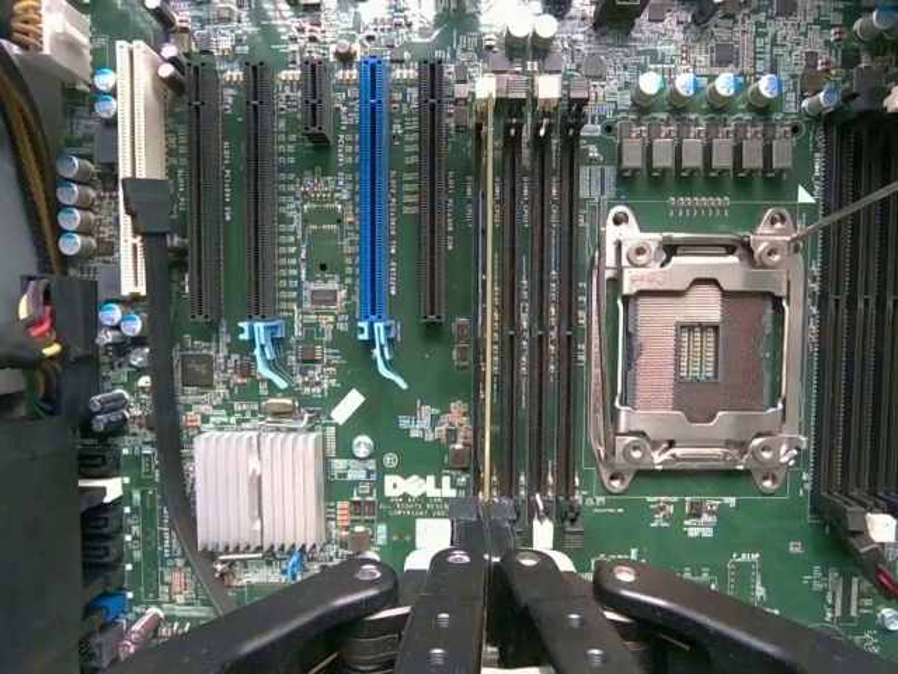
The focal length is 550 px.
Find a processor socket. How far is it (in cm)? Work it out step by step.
Pixel: (696, 382)
Edge pixels: (698, 235), (698, 469)
Size in the image = 469 - 235 = 234 px
True size ≈ 8.4 cm
Depth = focal length × true size / size in the image = 550 × 8.4 / 234 = 19.7 cm
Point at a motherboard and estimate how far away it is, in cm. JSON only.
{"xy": [487, 259], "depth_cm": 19.3}
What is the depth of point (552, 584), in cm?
9.5
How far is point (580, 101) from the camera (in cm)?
18.1
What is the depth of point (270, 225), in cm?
19.8
